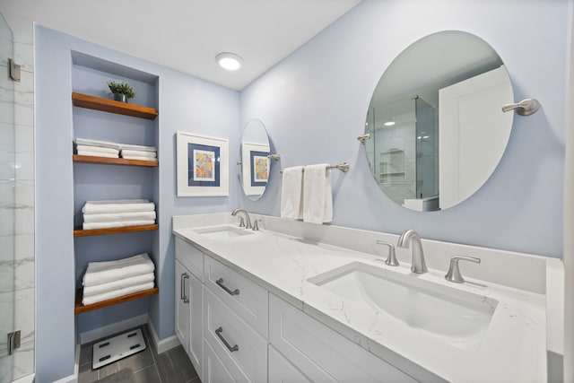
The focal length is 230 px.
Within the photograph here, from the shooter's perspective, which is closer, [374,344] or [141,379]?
[374,344]

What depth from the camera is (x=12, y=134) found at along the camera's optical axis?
125 centimetres

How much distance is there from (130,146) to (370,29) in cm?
175

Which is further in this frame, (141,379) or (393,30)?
(141,379)

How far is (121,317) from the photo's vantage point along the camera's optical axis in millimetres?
1881

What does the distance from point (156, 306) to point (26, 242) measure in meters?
0.91

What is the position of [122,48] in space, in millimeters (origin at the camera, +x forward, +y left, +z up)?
(1600, 1167, 1012)

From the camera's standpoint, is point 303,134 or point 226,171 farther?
point 226,171

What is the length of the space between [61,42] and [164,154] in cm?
87

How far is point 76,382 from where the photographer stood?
1402mm

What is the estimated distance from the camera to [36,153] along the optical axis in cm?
133

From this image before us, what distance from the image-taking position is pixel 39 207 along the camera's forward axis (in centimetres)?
134

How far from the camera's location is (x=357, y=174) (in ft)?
3.98

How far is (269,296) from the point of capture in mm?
772

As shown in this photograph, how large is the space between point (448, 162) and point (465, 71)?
0.35 metres

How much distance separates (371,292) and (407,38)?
113cm

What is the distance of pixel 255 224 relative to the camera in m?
1.82

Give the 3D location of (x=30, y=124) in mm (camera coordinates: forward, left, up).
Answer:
(1308, 1485, 390)

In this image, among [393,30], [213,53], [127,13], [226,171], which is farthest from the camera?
[226,171]

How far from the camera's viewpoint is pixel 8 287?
1.24 metres

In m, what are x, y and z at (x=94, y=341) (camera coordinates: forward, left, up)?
(1.76, 1.50, -1.17)

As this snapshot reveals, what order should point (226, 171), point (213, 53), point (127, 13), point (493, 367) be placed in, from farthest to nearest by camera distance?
1. point (226, 171)
2. point (213, 53)
3. point (127, 13)
4. point (493, 367)

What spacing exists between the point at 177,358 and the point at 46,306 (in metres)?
0.87
